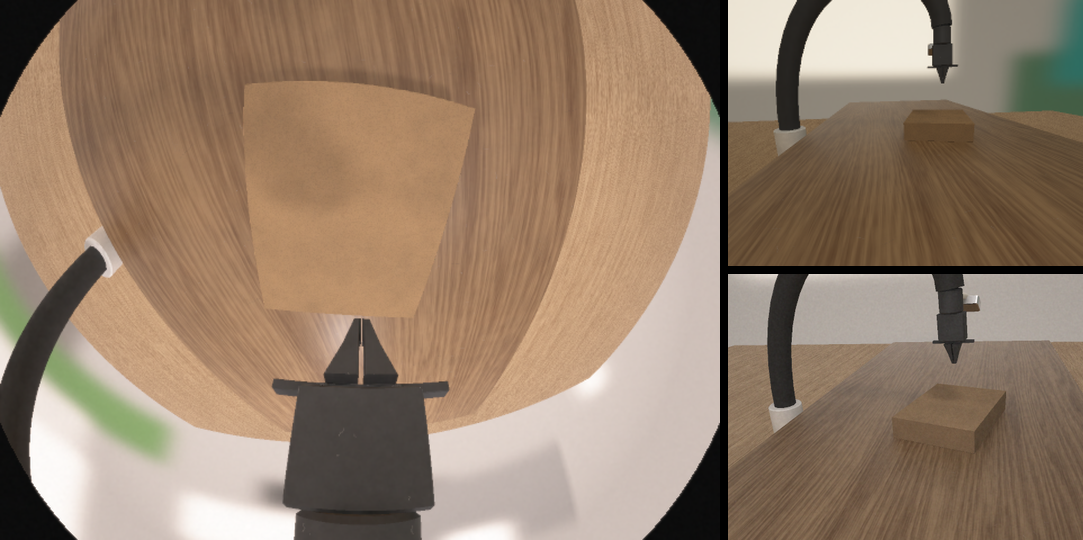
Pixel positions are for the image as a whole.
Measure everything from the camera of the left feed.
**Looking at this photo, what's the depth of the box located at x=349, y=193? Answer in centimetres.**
20.2 centimetres

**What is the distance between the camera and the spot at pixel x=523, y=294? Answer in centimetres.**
36.0 centimetres

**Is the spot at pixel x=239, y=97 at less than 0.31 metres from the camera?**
yes

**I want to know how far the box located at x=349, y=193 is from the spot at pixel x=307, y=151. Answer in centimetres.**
5.1 centimetres

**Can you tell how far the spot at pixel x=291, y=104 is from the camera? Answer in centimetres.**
15.3 centimetres

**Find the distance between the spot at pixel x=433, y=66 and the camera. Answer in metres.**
0.169 metres

